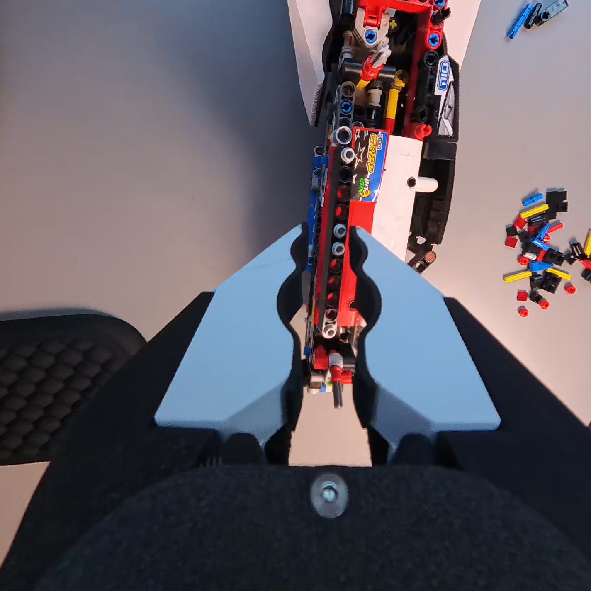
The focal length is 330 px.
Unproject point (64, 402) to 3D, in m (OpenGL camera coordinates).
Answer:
(-0.188, -0.084, -0.313)

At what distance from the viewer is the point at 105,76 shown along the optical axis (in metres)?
0.246

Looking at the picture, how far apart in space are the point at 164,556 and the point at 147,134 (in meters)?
0.279

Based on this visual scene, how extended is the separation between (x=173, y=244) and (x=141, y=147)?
77mm

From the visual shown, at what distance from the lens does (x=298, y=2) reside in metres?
0.144

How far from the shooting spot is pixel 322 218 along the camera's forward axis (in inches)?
6.21

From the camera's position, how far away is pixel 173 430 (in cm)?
6.8

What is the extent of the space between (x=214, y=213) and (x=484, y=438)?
25.4 centimetres

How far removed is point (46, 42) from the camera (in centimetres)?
24.1

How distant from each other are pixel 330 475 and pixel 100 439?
0.138 feet

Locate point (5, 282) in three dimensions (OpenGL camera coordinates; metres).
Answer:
(-0.233, 0.015, -0.302)

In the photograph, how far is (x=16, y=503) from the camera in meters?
0.373

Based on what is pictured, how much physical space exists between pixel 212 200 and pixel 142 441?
0.764 feet

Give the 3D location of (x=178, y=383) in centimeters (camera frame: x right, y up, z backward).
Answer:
(-2.4, -1.8, -7.6)

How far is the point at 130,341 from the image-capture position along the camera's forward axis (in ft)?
0.988

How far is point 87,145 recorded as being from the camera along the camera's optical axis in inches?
10.36

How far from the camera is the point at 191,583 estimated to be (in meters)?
0.047
